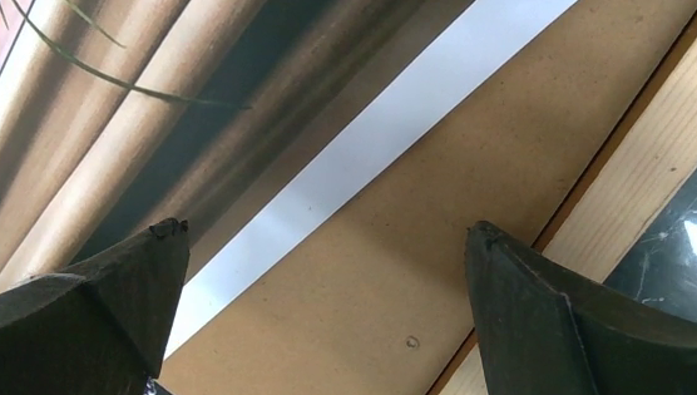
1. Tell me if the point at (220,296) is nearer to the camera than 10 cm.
no
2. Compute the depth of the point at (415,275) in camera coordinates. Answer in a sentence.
The distance between the lens and the point at (415,275) is 16.9 cm.
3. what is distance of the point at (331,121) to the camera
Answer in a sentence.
The point at (331,121) lies at roughly 16.2 cm from the camera.
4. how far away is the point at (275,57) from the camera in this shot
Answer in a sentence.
The estimated depth of the point at (275,57) from the camera is 16.2 cm.
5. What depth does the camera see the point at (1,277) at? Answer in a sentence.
Seen from the camera, the point at (1,277) lies at a depth of 27.0 cm.
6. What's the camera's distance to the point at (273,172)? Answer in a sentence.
The camera sees the point at (273,172) at a depth of 17.7 cm.
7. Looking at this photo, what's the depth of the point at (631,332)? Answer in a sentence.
Along the camera's viewing axis, the point at (631,332) is 7.1 cm out.
